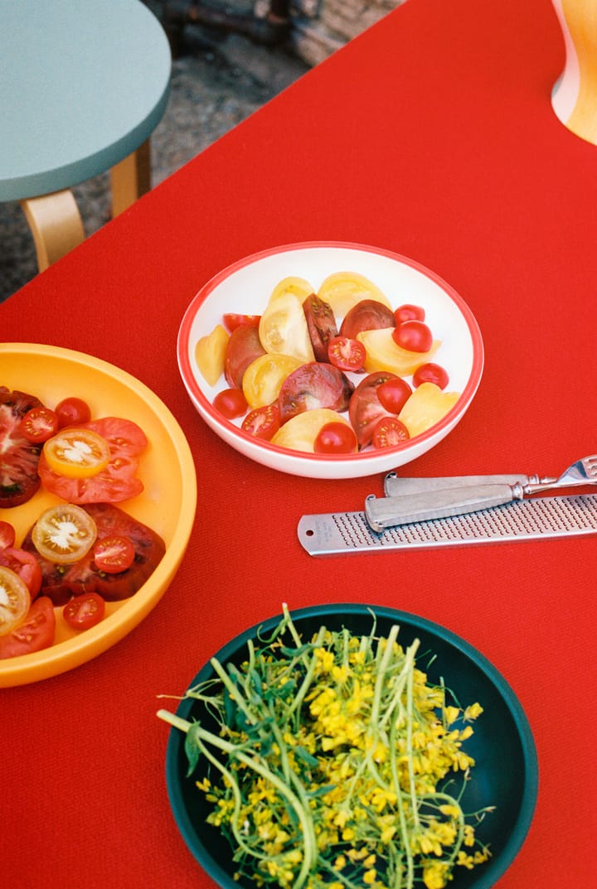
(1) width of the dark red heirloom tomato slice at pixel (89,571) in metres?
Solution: 0.083 metres.
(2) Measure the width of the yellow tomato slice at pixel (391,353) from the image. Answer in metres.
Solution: 0.033 metres.
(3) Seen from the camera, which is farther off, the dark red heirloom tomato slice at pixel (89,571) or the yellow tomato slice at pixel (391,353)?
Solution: The yellow tomato slice.
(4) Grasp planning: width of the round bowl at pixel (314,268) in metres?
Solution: 0.237 metres.
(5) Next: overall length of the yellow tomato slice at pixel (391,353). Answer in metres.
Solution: 0.058 metres.
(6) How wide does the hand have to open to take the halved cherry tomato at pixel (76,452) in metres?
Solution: 0.045 metres.
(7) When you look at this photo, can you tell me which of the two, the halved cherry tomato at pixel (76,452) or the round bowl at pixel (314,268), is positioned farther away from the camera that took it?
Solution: The round bowl.
